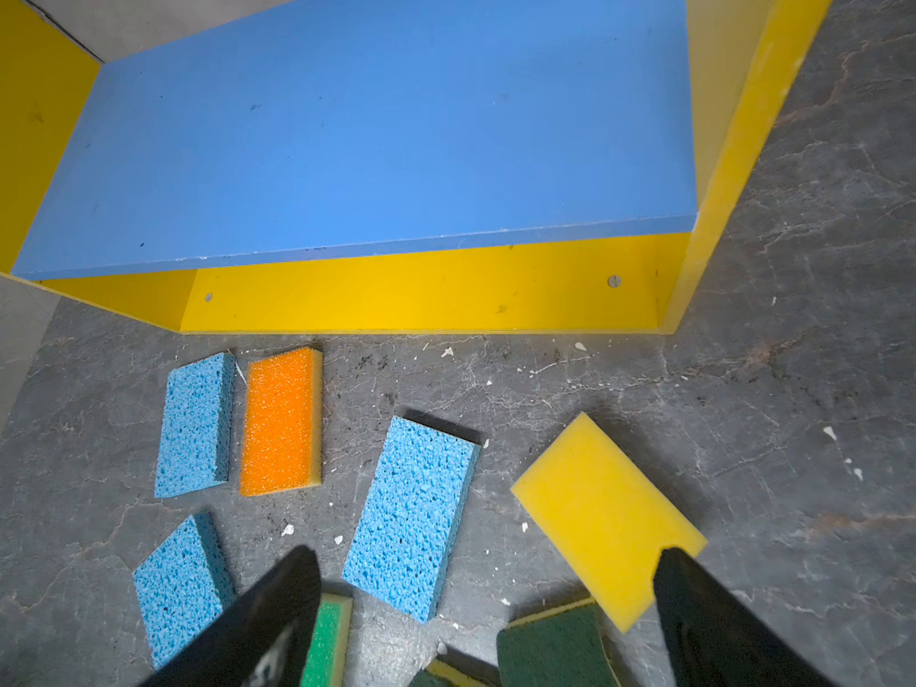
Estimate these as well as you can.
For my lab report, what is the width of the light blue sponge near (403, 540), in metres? About 0.076 m
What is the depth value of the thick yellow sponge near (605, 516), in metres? About 0.236 m
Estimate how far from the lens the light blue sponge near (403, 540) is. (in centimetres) About 28.6 cm
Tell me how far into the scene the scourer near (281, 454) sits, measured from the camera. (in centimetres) About 33.1 cm
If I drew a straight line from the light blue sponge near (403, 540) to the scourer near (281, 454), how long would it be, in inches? About 5.2 in
